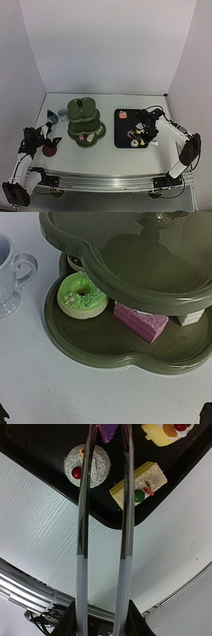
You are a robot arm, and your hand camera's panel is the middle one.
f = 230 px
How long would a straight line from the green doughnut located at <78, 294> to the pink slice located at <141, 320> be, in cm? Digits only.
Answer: 8.5
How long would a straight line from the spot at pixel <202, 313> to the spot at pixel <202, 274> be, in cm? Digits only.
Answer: 12.6
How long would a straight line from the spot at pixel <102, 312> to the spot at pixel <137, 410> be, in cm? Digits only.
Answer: 13.5
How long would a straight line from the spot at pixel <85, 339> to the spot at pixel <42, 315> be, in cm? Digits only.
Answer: 7.2
